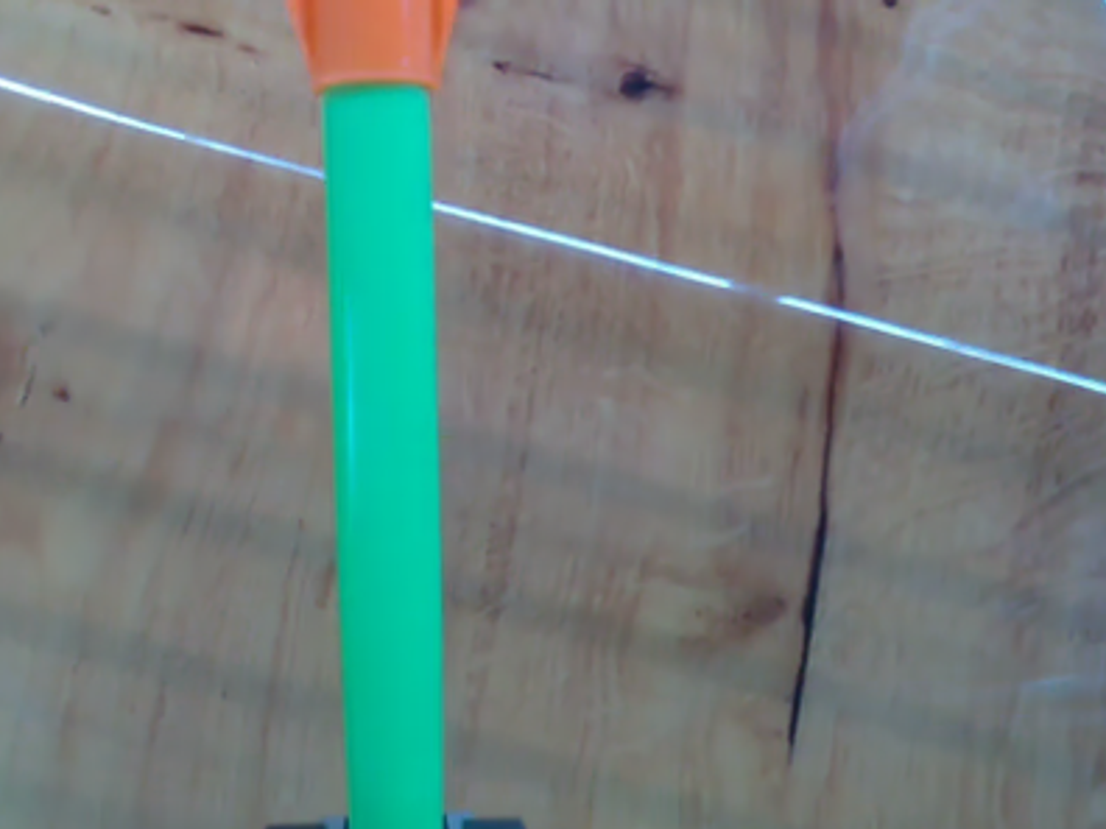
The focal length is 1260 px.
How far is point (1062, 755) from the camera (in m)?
0.335
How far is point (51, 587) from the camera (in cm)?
32.0
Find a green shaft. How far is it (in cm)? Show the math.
Location: (372, 115)
Edges: (335, 485), (436, 482)
Span in pixels = sqrt((436 - 335)^2 + (485 - 482)^2) = 101 px
Physical span: about 1.1 cm
Depth = focal length * physical span / span in pixels = 1260 * 1.1 / 101 = 13.7 cm
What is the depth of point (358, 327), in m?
0.140
